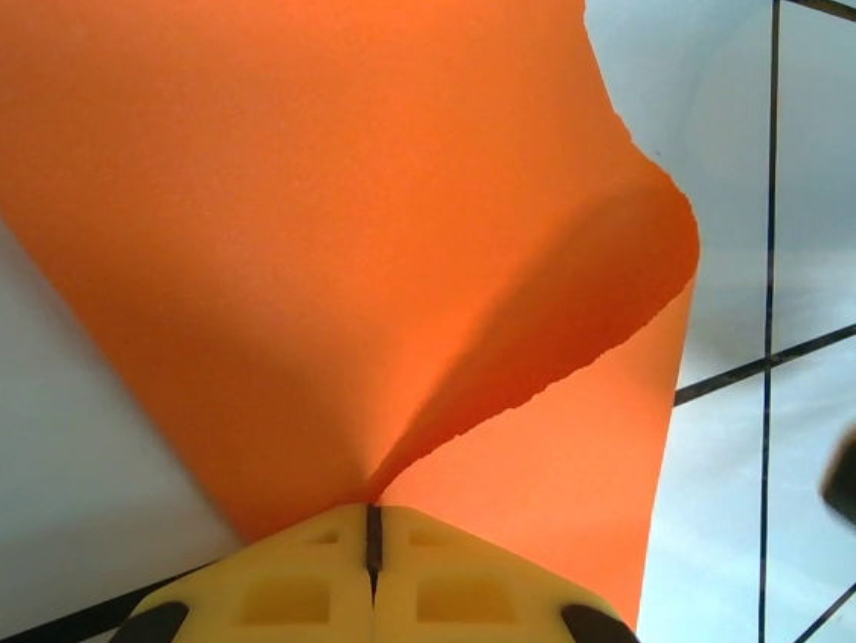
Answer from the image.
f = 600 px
How far left or right of the fingertips is the paper near (338,177), in mm? Number only. Count right as positive.
-5
I'd like the distance from the camera to the paper near (338,177). I need it in mm. Number only.
87
Vertically, in the gripper's view, how far is the paper near (338,177) from the jaws' center line, in mm? Number only. Positive means down.
-52
